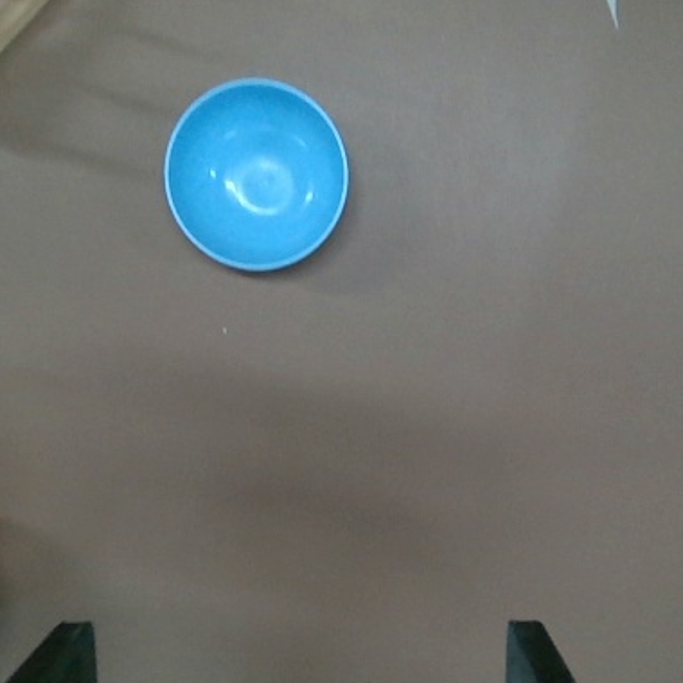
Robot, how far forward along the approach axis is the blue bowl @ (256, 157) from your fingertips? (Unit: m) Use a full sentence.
The axial distance from the jaws to the blue bowl @ (256, 157) is 0.396 m.

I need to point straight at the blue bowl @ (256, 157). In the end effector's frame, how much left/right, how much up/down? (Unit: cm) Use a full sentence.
The gripper should go 6.2 cm to the left and 19.6 cm up.

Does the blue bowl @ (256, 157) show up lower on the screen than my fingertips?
No.

